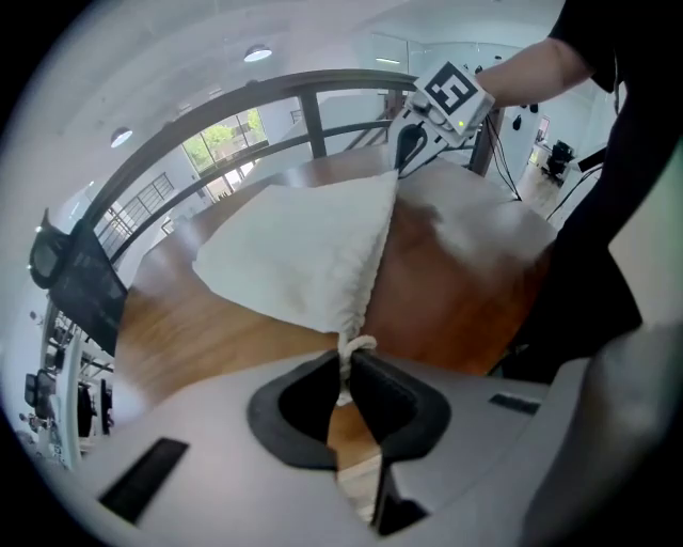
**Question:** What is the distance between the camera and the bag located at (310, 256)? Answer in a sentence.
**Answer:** Its depth is about 19.7 centimetres.

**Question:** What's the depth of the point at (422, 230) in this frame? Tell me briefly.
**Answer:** 21.2 centimetres, roughly.

